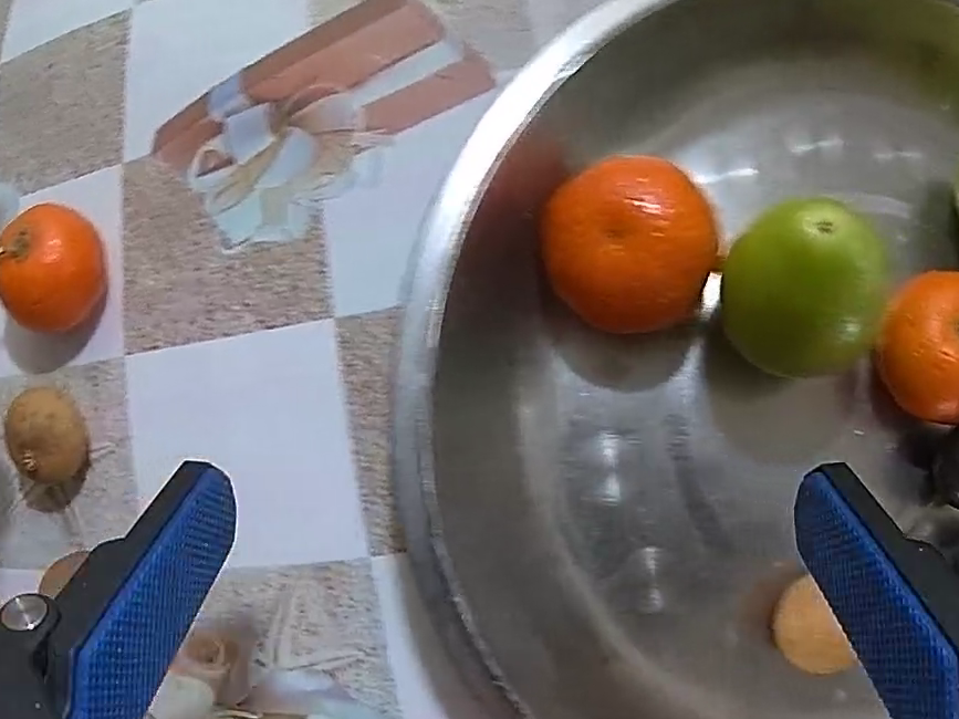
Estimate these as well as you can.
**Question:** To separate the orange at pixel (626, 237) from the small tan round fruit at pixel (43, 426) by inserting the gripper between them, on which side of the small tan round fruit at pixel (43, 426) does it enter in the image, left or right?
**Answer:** Right.

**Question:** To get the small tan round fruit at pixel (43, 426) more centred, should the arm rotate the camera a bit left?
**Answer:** Yes.

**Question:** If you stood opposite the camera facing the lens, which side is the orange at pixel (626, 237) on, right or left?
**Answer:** Left.

